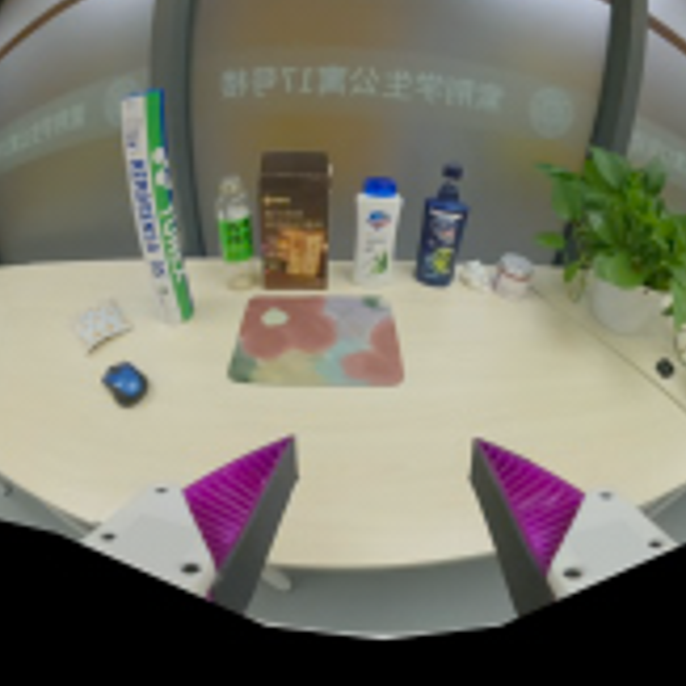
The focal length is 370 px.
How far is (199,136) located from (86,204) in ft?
1.343

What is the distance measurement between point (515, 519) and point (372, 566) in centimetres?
30.5

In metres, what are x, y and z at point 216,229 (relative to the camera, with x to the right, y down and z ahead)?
(-0.313, -0.268, 0.831)

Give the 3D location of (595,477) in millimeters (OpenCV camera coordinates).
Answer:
(334, 196, 389)

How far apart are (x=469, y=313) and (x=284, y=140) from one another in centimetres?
51.8

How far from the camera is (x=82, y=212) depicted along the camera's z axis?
30.53 inches

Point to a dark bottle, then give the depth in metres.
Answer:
(444, 225), 0.610 metres

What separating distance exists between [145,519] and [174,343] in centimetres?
53.4

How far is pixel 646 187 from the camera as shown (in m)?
0.452

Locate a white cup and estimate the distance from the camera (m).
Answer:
[511, 275], 0.652 m

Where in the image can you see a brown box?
(296,220)

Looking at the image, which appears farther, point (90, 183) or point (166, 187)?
point (90, 183)

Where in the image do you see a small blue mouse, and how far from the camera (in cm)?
(128, 380), 46.1 cm

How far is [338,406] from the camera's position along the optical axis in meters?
0.493

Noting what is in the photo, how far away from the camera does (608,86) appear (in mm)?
504

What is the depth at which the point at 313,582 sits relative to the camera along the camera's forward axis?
3.107ft

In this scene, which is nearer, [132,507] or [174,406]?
[132,507]

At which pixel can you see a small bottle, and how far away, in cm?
(233, 229), 59.0 cm

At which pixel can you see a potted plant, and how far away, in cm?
(637, 237), 47.7 cm

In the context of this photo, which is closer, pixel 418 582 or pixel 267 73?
pixel 267 73

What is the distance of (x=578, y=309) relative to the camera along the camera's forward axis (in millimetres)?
667

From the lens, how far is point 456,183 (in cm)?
57.3

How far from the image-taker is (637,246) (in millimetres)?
477
